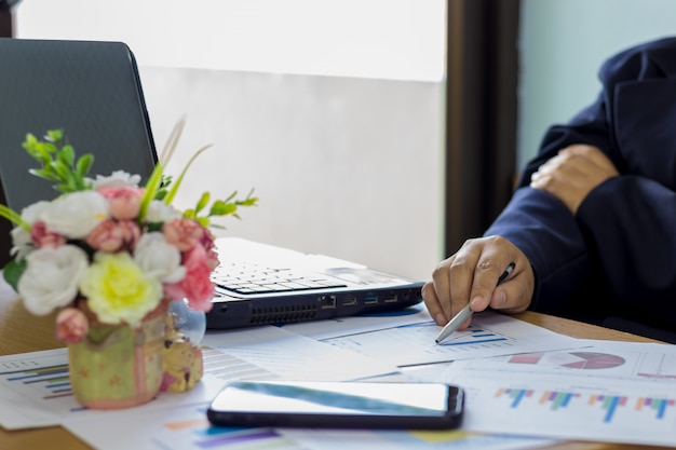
Report the depth value at the smartphone. Measure in mm.
approximately 891 mm
So how long's the smartphone? Measure in mm.
approximately 154 mm
distance camera the decorative vase
Measure in mm.
approximately 913 mm
What's the spatial distance between the decorative vase at column 118, row 365 and the laptop keyboard at column 268, row 278? Measure in mm.
approximately 308 mm
